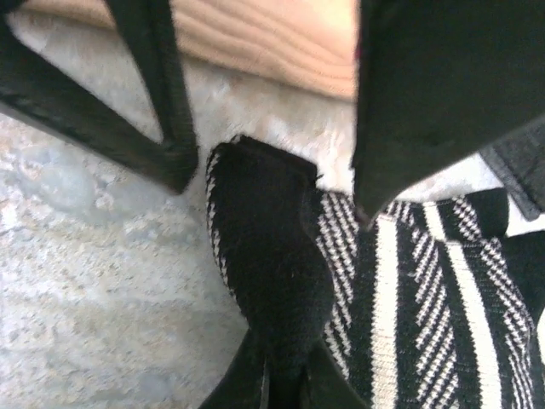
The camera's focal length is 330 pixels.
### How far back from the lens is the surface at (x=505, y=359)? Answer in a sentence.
It's about 12.3 cm away.

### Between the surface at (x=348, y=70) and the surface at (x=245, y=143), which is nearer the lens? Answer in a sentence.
The surface at (x=245, y=143) is closest.

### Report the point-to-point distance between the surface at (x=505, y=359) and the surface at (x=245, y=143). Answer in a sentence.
That's roughly 12.4 cm.

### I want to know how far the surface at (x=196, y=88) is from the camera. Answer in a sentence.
I'd say 12.4 cm.

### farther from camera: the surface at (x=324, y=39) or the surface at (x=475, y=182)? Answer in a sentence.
The surface at (x=475, y=182), it's more distant.

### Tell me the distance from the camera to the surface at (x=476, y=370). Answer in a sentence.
It's roughly 11.6 cm from the lens.

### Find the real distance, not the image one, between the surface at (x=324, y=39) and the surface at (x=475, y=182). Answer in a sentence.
I get 11.7 cm.

